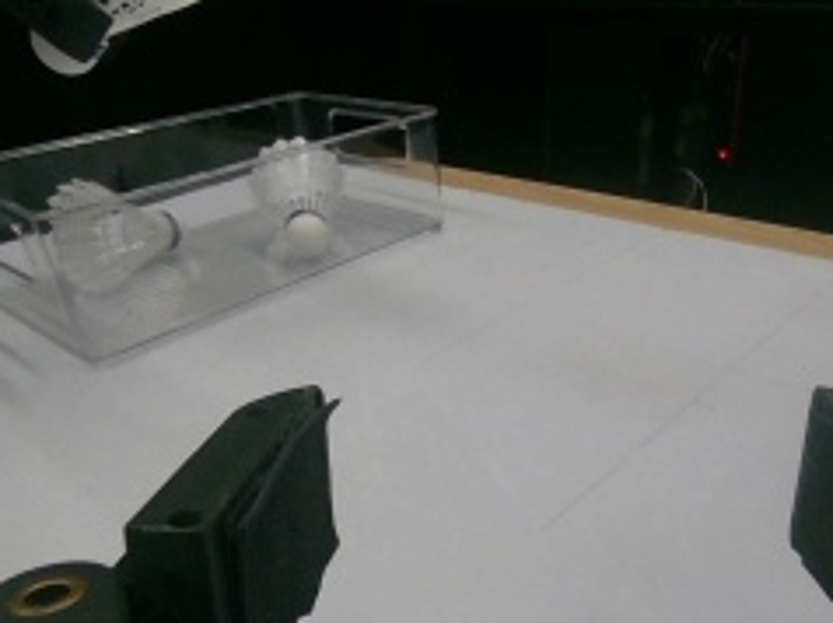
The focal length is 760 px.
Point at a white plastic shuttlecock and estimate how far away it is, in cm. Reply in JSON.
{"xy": [295, 180], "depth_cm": 41.5}
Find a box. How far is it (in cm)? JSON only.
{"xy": [134, 225], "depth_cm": 35.7}
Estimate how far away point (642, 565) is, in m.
0.237
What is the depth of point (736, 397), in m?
0.316
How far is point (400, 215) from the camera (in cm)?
48.9
